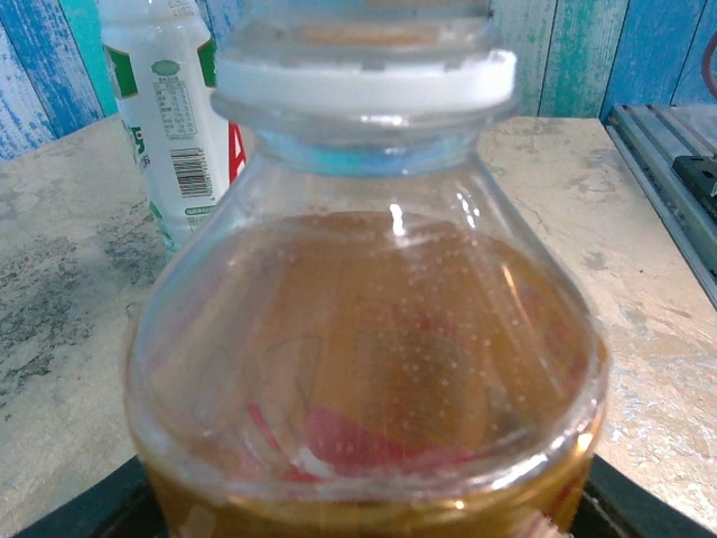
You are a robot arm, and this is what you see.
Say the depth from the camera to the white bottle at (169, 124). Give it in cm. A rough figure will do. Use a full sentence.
The estimated depth of the white bottle at (169, 124) from the camera is 23 cm.
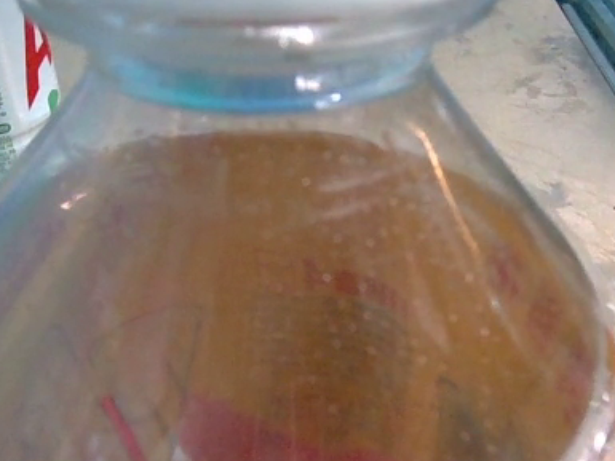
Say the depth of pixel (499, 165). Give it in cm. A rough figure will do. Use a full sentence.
The estimated depth of pixel (499, 165) from the camera is 34 cm.
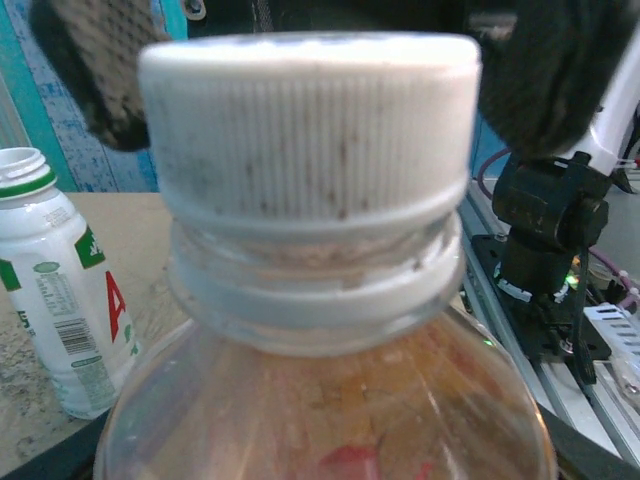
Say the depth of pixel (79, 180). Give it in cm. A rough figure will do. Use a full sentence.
The estimated depth of pixel (79, 180) from the camera is 73 cm.
